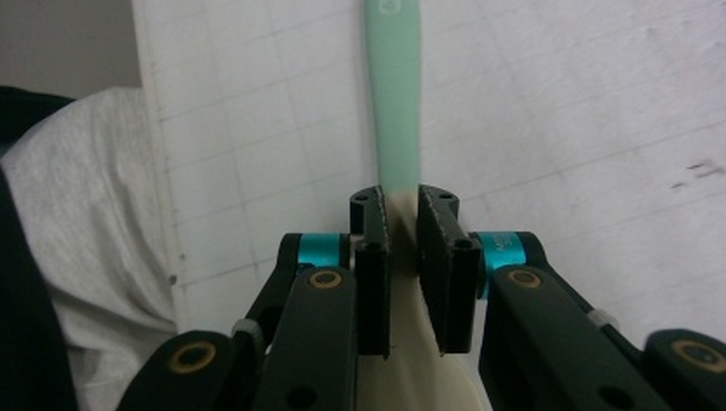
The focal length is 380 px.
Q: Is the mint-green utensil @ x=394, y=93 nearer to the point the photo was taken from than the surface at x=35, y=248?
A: yes
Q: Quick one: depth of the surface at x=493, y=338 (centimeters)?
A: 6.5cm
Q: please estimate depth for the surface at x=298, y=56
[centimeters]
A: 13.4cm
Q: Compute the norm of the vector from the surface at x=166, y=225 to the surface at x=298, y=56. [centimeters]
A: 7.3cm
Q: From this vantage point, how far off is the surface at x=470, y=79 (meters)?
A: 0.125m
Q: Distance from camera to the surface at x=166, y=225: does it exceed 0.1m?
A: yes
